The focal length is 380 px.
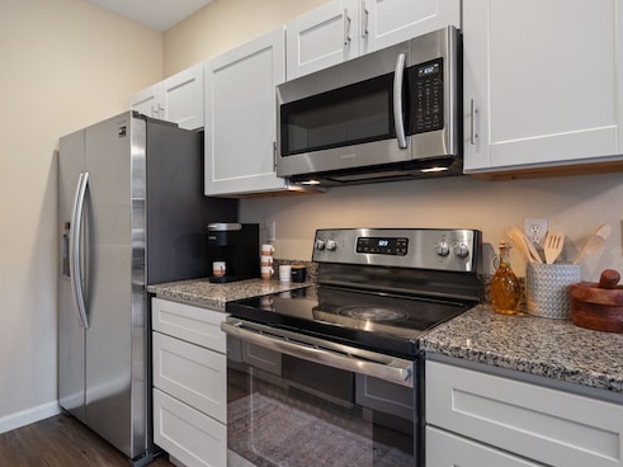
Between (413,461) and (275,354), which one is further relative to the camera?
(275,354)

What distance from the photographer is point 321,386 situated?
1229 mm

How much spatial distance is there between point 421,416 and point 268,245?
1326mm

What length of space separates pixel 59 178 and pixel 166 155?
3.23 feet

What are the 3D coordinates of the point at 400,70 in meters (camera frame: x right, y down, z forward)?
(0.31, -0.57, 1.35)

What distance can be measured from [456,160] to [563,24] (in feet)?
1.55

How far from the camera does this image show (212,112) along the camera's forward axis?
2107 mm

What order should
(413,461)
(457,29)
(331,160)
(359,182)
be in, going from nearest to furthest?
(413,461)
(457,29)
(331,160)
(359,182)

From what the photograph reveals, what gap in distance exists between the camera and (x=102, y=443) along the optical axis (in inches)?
82.0

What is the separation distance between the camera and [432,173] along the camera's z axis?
1.59 metres

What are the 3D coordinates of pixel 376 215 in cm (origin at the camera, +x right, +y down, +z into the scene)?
(31, -9, 187)

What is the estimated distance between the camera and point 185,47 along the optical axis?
2.87 metres

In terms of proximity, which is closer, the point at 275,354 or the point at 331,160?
the point at 275,354

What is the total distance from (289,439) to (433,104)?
1.26m

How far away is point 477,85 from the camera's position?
1.28 meters

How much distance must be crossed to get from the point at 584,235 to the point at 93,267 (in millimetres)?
2254

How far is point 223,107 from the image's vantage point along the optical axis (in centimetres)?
205

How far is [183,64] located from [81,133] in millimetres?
1090

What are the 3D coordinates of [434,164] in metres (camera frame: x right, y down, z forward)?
(0.45, -0.25, 1.42)

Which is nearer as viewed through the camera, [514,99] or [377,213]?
[514,99]

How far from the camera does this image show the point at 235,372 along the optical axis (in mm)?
1498

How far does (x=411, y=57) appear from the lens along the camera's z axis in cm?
136

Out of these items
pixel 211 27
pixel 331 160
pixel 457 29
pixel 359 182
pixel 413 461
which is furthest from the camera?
pixel 211 27
